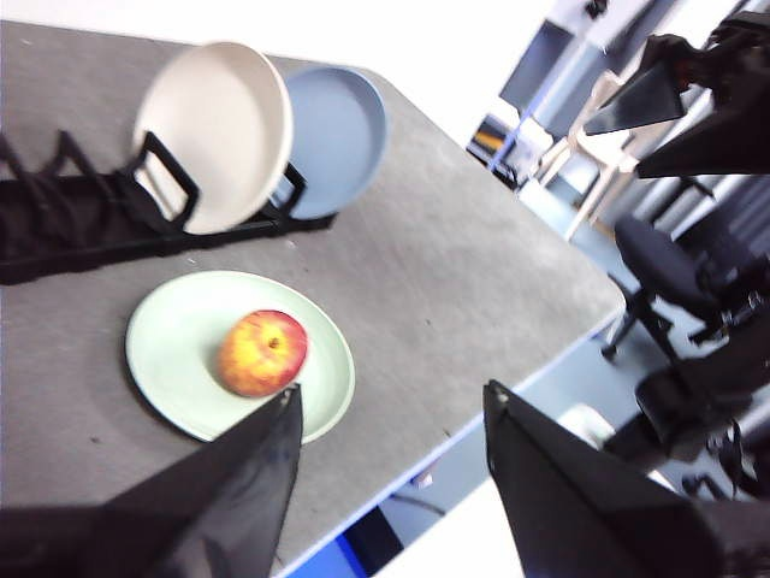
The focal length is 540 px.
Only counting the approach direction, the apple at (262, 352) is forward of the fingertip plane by 28.1 centimetres.
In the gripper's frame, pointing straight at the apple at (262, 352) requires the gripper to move down.
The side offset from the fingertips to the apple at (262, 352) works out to 10.6 centimetres left.
